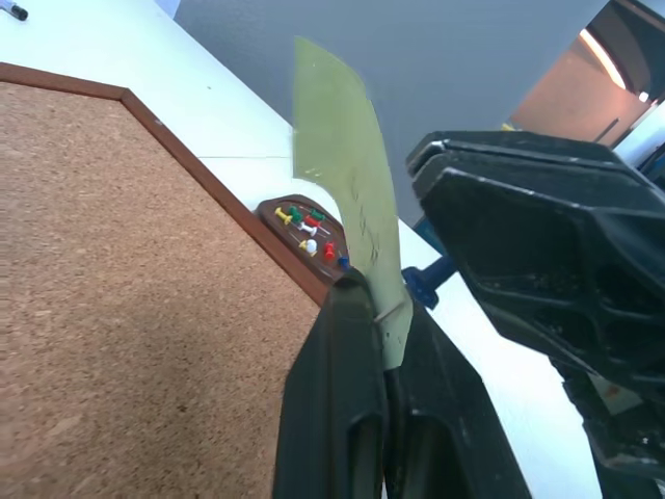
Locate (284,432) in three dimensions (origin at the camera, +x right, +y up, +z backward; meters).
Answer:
(-0.007, -0.027, -0.060)

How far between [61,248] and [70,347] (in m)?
0.05

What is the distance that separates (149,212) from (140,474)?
0.432ft

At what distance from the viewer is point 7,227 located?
0.15 meters

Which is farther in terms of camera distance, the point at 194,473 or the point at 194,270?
the point at 194,270

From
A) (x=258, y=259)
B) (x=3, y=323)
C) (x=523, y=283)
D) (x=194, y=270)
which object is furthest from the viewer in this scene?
(x=258, y=259)

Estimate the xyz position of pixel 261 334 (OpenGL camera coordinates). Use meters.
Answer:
(-0.034, -0.039, -0.192)

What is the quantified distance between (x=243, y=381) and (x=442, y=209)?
0.14m

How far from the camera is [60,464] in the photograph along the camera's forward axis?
108mm

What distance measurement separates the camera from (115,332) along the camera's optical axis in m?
0.15

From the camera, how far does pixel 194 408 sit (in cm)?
14.3

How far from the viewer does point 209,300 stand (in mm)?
188

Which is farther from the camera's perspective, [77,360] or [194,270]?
[194,270]

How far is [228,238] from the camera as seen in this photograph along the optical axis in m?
0.24

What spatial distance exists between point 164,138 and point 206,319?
0.516 ft

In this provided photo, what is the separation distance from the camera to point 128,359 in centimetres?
14.2

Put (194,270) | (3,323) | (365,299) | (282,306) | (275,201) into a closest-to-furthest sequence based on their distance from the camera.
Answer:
(365,299) < (3,323) < (194,270) < (282,306) < (275,201)

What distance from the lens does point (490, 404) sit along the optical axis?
0.06 meters

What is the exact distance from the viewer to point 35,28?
0.32 m

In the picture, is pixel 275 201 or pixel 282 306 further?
pixel 275 201

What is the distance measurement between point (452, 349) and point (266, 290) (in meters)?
0.16

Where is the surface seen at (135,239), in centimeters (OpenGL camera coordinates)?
(-9.1, 0.6, -18.9)

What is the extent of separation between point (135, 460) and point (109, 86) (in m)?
0.26
